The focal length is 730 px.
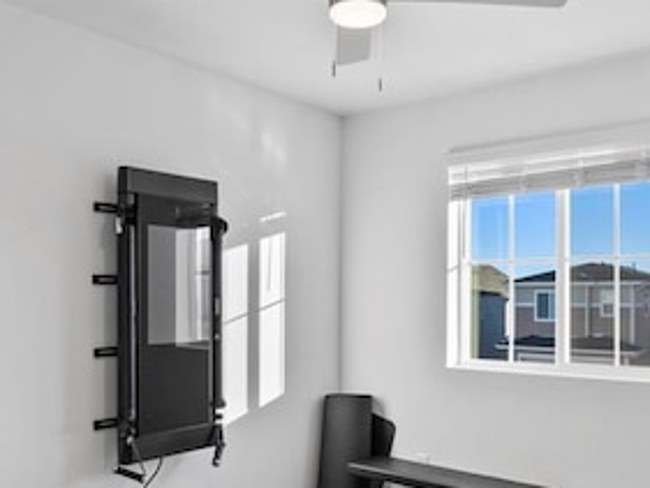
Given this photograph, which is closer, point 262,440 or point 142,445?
point 142,445

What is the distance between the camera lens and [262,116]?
4313 millimetres

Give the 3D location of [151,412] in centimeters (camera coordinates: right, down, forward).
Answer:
(-81, 80, 338)

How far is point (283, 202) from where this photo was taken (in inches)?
173

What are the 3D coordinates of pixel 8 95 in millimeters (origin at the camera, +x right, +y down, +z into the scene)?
(-1307, -599, 3139)

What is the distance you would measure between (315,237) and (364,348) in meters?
0.77

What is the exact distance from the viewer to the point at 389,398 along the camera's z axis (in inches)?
177

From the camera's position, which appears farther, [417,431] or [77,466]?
[417,431]

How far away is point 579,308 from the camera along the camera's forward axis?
12.8ft

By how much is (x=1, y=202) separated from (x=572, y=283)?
2824 mm

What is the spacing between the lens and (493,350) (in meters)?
4.23

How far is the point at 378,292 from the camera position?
4.60 m

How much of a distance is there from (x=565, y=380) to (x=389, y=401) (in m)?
1.15

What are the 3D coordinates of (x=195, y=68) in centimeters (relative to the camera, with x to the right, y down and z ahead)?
(-67, -89, 393)

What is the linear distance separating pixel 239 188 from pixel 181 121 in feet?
1.65

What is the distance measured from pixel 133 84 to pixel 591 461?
2.94 meters

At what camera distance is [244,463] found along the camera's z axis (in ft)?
13.2

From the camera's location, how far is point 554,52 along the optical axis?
363cm

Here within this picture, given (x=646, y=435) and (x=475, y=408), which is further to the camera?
(x=475, y=408)

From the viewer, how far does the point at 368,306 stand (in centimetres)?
463

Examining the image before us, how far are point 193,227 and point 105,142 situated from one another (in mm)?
566
